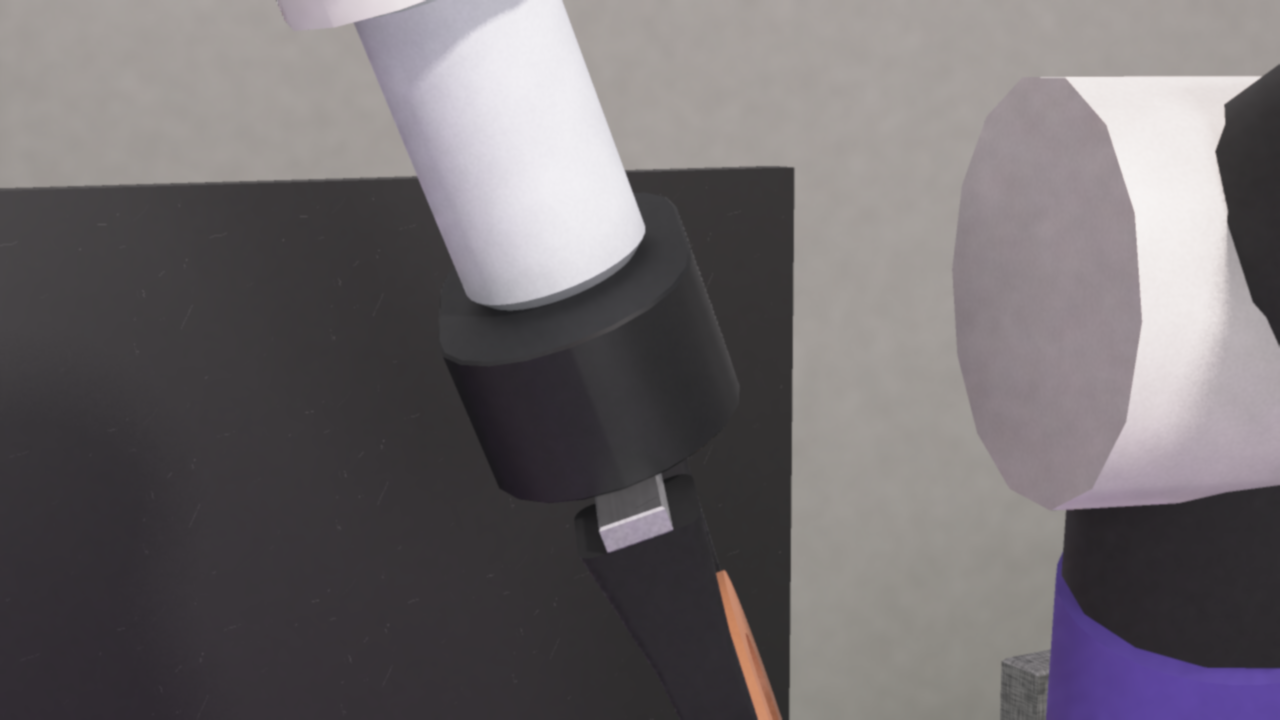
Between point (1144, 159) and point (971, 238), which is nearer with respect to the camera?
point (1144, 159)

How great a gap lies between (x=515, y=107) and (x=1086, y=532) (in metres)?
0.15

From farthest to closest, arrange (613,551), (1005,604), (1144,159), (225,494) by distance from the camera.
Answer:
1. (1005,604)
2. (225,494)
3. (613,551)
4. (1144,159)

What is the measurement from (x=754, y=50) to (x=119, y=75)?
1.08 metres

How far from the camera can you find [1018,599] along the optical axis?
3.57 meters

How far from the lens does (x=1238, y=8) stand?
3557 millimetres

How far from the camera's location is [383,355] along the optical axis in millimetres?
812

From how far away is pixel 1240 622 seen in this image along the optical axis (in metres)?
0.36

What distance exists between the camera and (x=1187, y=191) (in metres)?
0.32

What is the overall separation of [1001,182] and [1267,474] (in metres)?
0.08

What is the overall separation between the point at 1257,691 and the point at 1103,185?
11.5 centimetres

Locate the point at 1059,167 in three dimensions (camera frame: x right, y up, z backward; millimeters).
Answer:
(78, 36, -339)

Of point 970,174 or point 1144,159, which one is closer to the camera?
point 1144,159

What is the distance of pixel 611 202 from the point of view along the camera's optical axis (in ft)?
1.26

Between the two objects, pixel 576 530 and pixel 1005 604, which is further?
pixel 1005 604

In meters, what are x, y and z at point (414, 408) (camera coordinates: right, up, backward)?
(-0.101, -0.022, -0.822)

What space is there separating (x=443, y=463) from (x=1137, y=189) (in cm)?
55.3

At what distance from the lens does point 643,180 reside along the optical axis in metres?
0.86

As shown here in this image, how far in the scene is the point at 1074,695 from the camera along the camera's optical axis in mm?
395

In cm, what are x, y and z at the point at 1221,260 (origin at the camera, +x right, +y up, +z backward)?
(10.0, 1.7, -31.4)

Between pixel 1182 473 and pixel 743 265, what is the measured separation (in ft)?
1.88

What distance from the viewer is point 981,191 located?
14.73 inches

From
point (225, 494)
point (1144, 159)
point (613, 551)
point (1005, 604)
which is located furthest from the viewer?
point (1005, 604)
